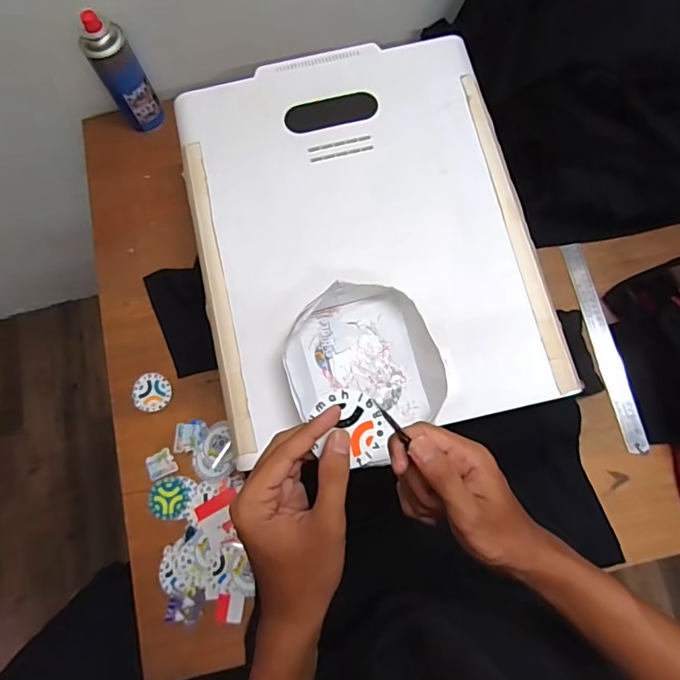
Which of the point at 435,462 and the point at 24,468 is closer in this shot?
the point at 435,462

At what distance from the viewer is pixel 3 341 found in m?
1.610

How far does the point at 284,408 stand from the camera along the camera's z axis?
561 millimetres

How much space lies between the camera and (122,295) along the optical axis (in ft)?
2.513

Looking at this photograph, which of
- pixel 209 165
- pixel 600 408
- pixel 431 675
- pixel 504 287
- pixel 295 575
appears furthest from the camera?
pixel 600 408

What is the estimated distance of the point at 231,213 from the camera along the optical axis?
614 mm

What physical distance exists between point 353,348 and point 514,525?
10.68 inches

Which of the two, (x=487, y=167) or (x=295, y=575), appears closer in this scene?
(x=295, y=575)

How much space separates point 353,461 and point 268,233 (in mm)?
351

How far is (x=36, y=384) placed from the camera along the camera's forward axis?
5.172ft

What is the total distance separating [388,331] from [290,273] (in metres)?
0.140

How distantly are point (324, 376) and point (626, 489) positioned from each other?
1.525 feet

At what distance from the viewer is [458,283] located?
0.568 m

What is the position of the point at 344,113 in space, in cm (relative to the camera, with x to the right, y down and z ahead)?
(0.6, -29.8, 64.2)

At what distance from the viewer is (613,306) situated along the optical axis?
2.400ft

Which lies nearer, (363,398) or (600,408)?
(363,398)

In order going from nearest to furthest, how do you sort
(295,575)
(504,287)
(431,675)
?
(295,575)
(431,675)
(504,287)

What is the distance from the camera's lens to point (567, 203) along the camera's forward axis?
0.710 m

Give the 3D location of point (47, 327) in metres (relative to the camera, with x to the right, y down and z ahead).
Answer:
(-0.970, -0.041, 1.616)

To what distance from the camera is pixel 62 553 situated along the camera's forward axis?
144.3cm

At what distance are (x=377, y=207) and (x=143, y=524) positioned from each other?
0.542 metres

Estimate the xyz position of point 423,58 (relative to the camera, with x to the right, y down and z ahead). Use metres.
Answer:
(0.110, -0.373, 0.644)

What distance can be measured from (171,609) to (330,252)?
51.4 cm
